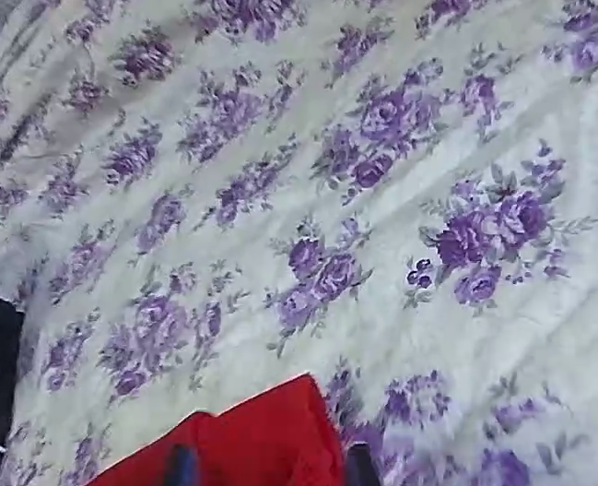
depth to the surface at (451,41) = 26.6 cm.
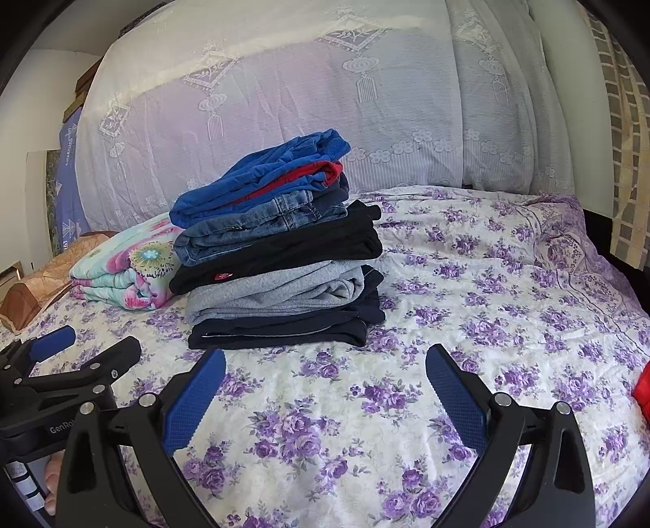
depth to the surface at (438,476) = 12.8 cm.
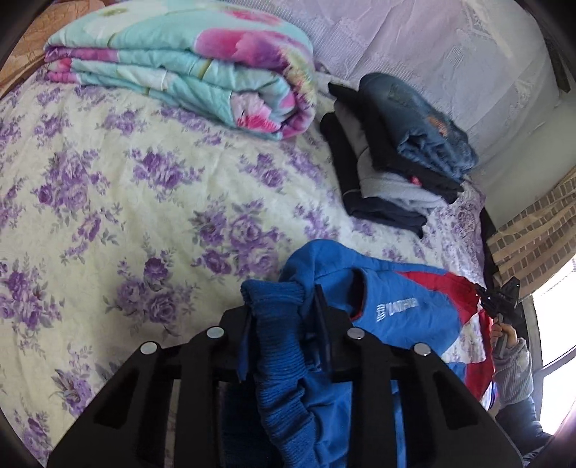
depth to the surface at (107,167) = 12.9 cm.
